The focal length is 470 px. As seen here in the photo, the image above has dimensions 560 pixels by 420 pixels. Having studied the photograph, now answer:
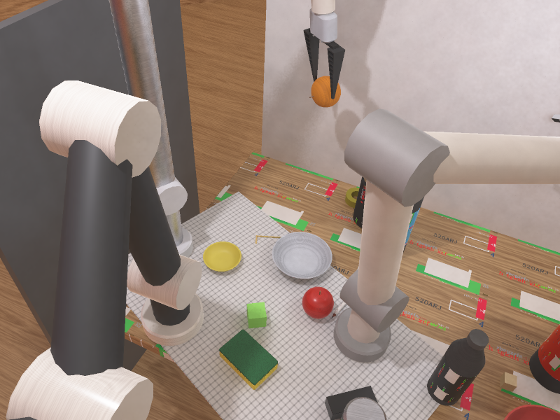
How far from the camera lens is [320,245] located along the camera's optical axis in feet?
3.538

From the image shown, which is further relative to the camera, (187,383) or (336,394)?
(187,383)

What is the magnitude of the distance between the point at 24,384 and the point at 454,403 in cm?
71.6

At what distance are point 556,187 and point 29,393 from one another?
1146 millimetres

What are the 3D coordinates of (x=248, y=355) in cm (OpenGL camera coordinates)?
(-5.9, -26.9, -86.9)

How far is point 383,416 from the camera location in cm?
70.7

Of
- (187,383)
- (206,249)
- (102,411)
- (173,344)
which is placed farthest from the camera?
(187,383)

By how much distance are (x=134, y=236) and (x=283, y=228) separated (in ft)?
1.671

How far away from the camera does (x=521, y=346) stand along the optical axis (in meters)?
0.946

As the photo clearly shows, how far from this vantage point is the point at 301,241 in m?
1.091

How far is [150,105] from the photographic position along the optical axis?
54.0cm

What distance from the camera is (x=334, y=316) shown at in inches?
37.94

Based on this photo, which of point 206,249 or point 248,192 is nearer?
point 206,249

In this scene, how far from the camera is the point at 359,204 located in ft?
3.658

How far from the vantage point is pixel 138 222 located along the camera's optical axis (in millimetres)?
649

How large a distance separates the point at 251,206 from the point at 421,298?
0.460 meters

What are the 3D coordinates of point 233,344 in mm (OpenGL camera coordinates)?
(-88, -253, -882)
